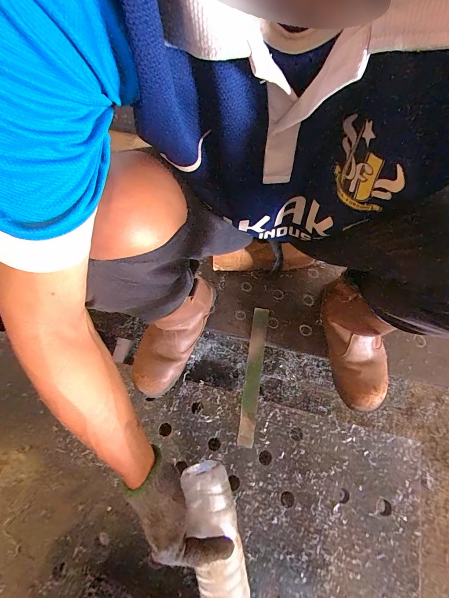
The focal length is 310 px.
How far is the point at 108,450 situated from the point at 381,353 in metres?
0.50

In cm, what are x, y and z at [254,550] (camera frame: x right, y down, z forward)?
(5.2, 42.9, 53.9)

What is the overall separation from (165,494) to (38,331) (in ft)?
0.84

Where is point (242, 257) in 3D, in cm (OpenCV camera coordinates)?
(3.8, -8.6, 63.6)

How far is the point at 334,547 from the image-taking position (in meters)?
0.54

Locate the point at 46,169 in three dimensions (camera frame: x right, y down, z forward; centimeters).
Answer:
(-10.4, -7.6, 18.0)

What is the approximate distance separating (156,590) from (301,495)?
274 mm

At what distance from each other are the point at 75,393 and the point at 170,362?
1.070 ft

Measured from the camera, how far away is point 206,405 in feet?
2.07

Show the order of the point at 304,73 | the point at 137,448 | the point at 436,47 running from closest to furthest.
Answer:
the point at 436,47 < the point at 304,73 < the point at 137,448

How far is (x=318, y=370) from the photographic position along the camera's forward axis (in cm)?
98.2

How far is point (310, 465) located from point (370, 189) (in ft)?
1.76

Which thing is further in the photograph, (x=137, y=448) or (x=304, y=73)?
(x=137, y=448)

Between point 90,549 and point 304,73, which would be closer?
point 304,73

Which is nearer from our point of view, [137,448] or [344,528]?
[137,448]

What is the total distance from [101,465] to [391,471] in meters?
0.55

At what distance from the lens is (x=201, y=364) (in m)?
0.98

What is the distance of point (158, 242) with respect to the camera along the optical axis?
0.817 ft

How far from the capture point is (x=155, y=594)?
1.616ft

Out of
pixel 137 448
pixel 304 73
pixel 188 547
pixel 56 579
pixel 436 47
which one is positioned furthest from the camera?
pixel 56 579

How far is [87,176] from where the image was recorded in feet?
0.65

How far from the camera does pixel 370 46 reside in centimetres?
14.6

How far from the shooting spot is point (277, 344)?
667 mm
